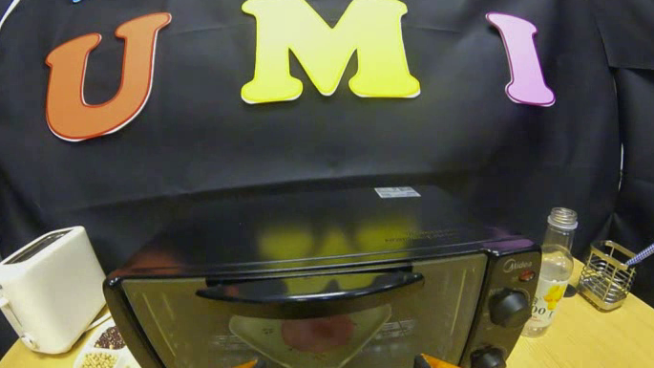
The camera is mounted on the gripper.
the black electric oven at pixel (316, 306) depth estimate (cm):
14.7
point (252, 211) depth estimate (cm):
29.7
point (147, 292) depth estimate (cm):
16.5
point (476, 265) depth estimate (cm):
17.6
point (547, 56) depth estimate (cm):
54.4
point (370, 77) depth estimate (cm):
53.1
